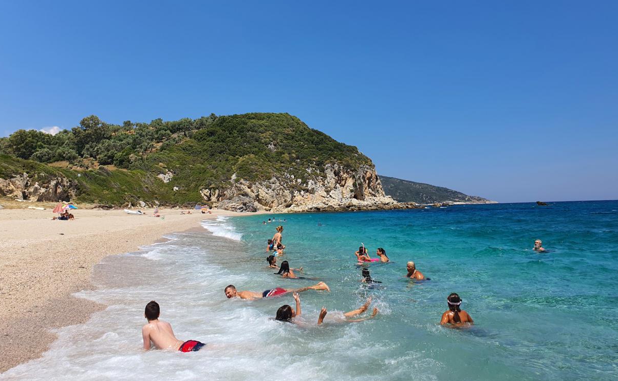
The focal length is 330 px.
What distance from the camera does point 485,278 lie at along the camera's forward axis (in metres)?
10.4

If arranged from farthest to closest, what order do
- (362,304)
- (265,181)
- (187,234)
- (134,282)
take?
(265,181) > (187,234) > (134,282) > (362,304)

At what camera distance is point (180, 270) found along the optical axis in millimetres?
11240

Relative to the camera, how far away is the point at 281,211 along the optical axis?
226 feet

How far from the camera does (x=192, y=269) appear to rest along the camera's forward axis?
1138cm

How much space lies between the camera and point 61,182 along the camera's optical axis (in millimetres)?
42323

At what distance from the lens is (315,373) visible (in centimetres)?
433

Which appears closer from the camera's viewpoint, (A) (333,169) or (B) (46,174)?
(B) (46,174)

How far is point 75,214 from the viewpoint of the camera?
3134 centimetres

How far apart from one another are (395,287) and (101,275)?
8.46 meters

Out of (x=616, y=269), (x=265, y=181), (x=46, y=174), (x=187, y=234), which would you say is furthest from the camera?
(x=265, y=181)

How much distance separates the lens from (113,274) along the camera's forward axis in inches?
393

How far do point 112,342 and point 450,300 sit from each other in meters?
5.79

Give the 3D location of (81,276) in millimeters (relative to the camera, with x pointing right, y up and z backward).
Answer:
(-6264, -2382, -9210)

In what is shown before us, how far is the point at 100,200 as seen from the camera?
47469 millimetres

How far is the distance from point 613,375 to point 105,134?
303 feet

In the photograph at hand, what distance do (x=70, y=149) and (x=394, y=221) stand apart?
6247 cm

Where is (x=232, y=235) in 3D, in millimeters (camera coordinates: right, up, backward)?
(-5578, -3276, -24305)

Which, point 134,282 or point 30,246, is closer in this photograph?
point 134,282

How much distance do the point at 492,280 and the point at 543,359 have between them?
5813mm

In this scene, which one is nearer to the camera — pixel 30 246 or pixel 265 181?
pixel 30 246

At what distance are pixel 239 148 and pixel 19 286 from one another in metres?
73.9

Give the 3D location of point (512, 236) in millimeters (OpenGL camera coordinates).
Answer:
(13831, -3119, -22403)
